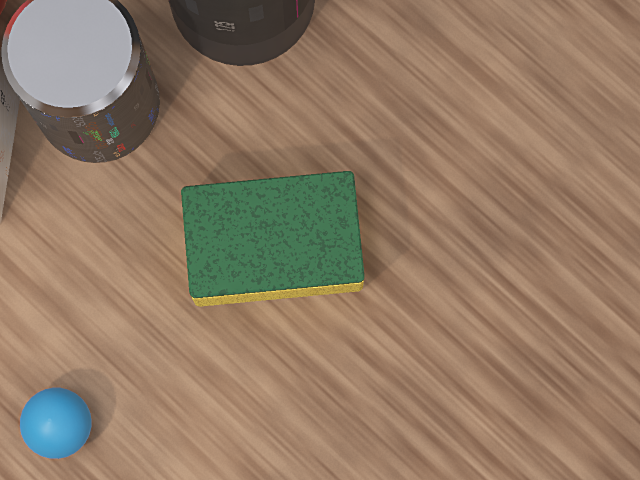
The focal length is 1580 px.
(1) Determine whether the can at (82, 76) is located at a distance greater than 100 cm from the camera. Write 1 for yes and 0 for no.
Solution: 0
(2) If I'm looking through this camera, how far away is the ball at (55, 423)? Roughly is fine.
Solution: About 87 cm.
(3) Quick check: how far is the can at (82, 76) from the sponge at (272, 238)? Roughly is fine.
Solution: About 14 cm.
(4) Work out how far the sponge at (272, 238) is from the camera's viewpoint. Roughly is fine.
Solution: About 89 cm.
